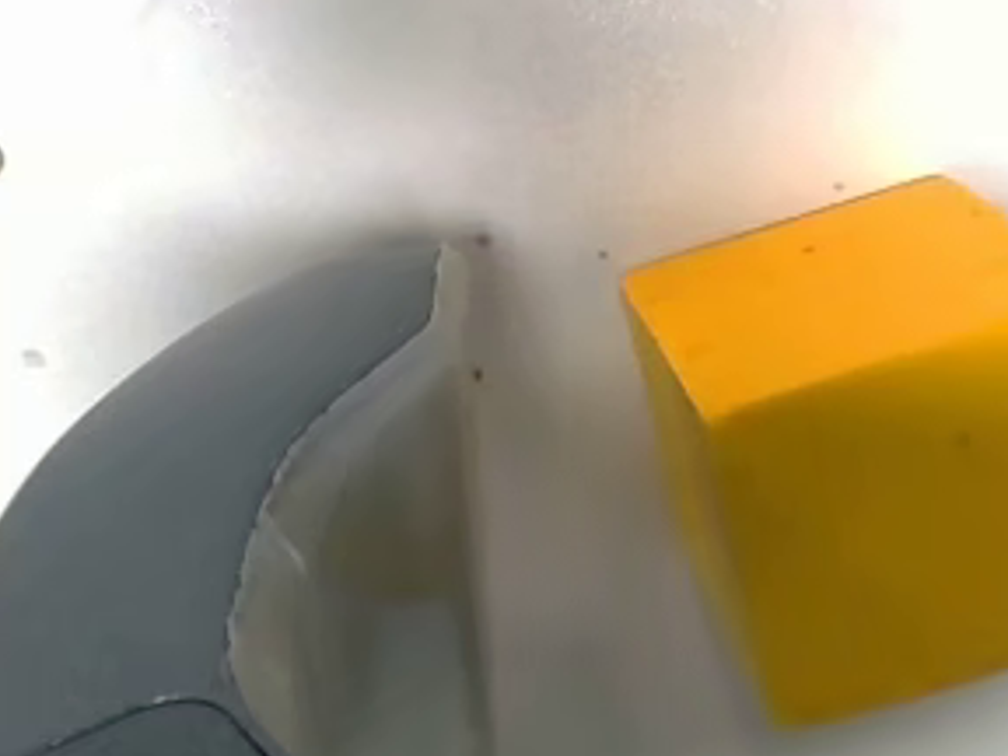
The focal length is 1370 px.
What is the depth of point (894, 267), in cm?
14.1
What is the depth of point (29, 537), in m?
0.09
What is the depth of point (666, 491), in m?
0.17
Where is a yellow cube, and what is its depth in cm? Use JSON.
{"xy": [887, 442], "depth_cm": 12.8}
